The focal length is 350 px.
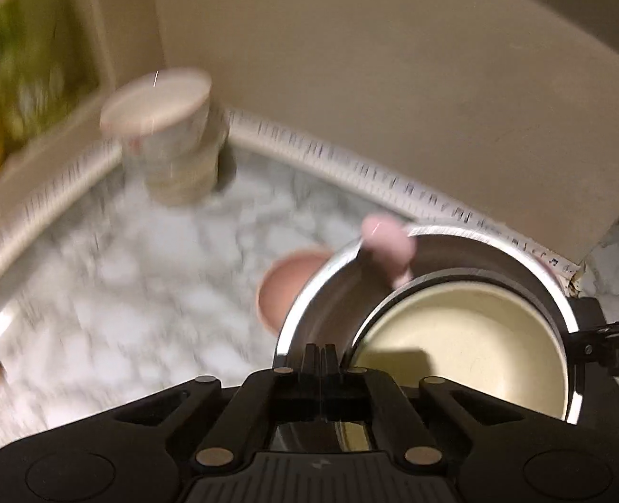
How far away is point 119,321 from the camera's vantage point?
0.945 ft

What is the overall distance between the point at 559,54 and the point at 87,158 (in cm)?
44.2

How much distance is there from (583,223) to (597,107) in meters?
0.100

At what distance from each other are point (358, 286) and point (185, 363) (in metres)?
0.171

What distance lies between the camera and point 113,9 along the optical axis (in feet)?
0.862

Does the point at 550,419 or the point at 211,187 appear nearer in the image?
the point at 550,419

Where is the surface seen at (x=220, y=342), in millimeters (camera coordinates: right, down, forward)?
(-73, 74, 279)

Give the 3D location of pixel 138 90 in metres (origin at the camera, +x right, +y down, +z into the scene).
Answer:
(-0.182, -0.172, 0.321)

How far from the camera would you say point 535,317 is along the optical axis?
0.495 ft

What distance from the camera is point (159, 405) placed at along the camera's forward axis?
77mm

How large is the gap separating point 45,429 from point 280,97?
0.377 m

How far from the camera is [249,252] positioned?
1.117 feet

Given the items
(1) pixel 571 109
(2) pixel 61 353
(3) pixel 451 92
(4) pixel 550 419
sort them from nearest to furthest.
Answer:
(4) pixel 550 419, (1) pixel 571 109, (3) pixel 451 92, (2) pixel 61 353

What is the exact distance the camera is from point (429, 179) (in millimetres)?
296

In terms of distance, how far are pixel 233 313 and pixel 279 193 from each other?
151 millimetres

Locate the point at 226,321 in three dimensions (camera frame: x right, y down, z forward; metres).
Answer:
(-0.070, 0.059, 0.291)

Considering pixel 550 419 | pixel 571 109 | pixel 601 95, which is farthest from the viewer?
pixel 571 109

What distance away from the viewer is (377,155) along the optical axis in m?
0.311

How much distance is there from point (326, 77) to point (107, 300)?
28.6 cm

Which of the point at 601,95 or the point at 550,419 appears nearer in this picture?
the point at 550,419

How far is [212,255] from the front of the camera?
0.337 metres

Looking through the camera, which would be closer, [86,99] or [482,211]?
[482,211]

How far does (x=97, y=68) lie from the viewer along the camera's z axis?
312mm
